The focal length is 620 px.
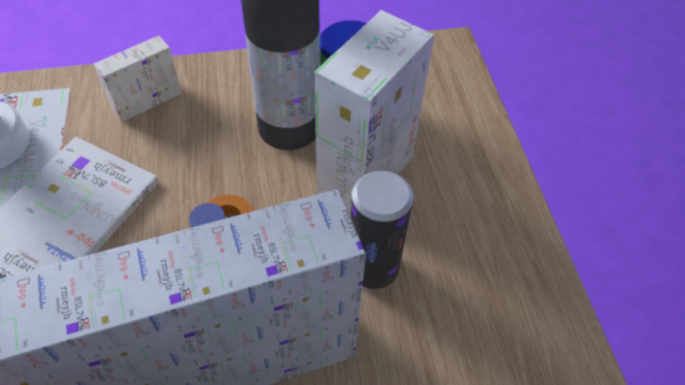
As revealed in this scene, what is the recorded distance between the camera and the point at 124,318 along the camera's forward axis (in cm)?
39.5

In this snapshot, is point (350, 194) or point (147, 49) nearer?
point (350, 194)

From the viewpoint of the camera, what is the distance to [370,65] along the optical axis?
0.551m

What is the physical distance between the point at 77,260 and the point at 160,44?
37.2 cm

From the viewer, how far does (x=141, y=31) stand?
6.761 feet

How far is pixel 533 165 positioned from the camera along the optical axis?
5.794 ft

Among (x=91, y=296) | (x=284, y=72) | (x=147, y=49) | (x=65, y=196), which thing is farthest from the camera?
(x=147, y=49)

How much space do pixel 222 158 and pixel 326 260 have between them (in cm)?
33.4

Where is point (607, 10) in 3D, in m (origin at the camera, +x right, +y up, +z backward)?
(0.930, 0.640, -2.179)

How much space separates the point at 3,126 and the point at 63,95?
3.75 inches

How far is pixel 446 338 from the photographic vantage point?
597 mm

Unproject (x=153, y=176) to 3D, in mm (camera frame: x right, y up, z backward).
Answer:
(-209, 17, -687)

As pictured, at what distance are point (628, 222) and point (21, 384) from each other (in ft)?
5.200

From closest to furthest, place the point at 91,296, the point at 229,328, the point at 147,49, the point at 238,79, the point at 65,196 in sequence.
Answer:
the point at 91,296, the point at 229,328, the point at 65,196, the point at 147,49, the point at 238,79

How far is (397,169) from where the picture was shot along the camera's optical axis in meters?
0.698

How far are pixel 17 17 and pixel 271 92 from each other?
1821 mm

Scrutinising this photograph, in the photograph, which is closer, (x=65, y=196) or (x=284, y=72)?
(x=284, y=72)

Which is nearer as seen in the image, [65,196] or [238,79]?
[65,196]

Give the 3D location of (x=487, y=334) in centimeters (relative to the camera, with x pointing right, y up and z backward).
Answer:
(14.0, -13.8, -60.0)

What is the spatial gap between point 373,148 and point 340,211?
16.0 centimetres

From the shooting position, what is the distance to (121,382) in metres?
0.459

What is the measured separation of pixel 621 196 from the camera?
5.605 ft

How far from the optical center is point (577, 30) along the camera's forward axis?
83.12 inches
